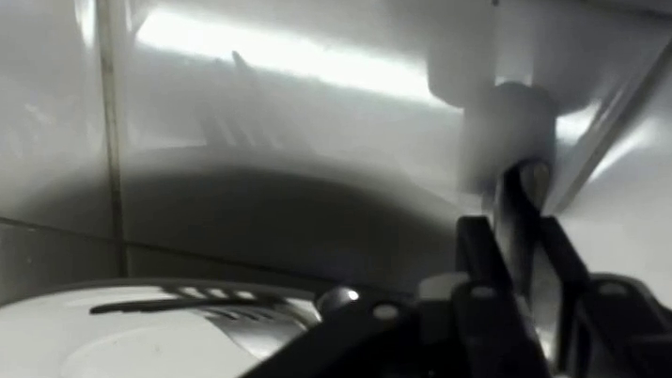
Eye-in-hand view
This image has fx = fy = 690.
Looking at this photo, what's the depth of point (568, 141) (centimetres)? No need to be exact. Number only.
15

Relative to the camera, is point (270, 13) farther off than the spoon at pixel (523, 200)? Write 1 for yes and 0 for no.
0

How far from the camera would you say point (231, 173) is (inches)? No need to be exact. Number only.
7

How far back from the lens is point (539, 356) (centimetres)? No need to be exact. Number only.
10

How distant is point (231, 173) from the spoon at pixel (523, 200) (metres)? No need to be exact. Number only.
0.07

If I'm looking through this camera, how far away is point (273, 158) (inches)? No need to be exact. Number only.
7

